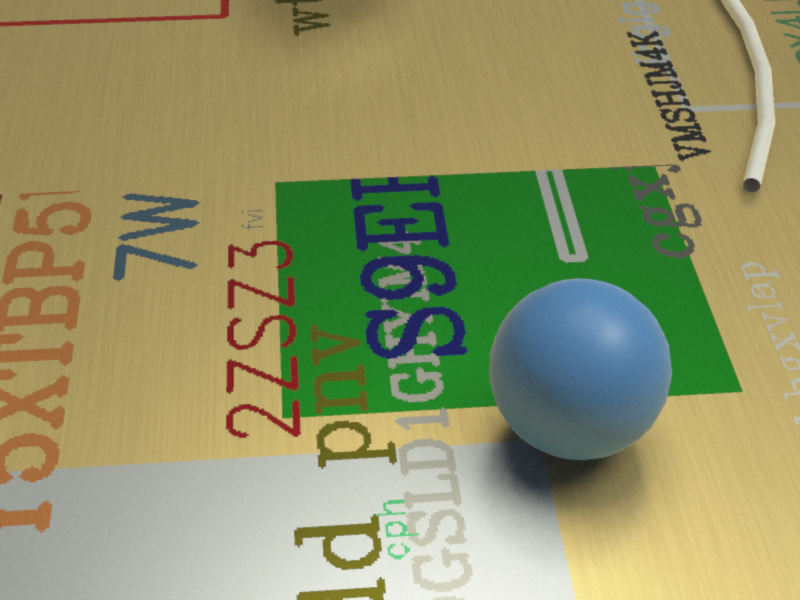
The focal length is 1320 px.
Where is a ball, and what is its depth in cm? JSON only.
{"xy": [580, 369], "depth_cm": 29.1}
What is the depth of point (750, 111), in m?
0.433
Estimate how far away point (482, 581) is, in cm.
29.3
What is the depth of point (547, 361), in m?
0.294
